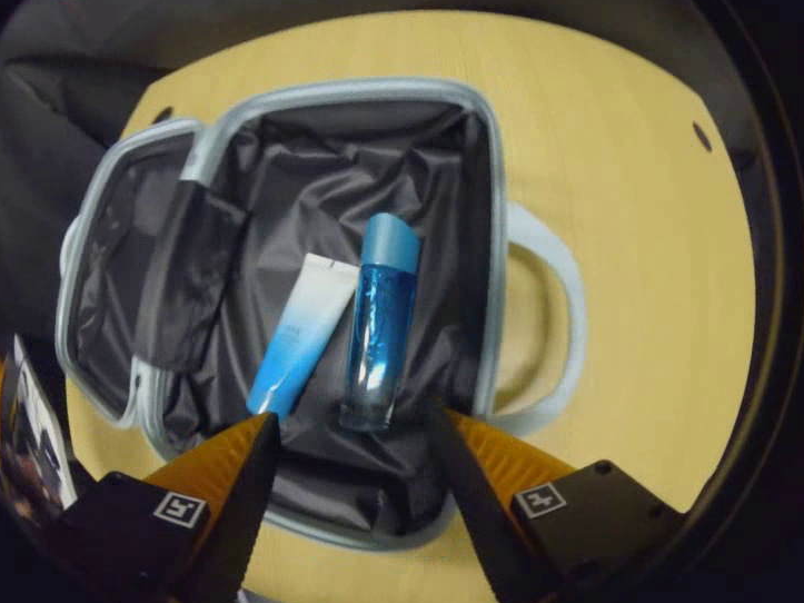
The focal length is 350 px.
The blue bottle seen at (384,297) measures 3.5 cm across.
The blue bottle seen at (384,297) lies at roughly 21.3 cm from the camera.
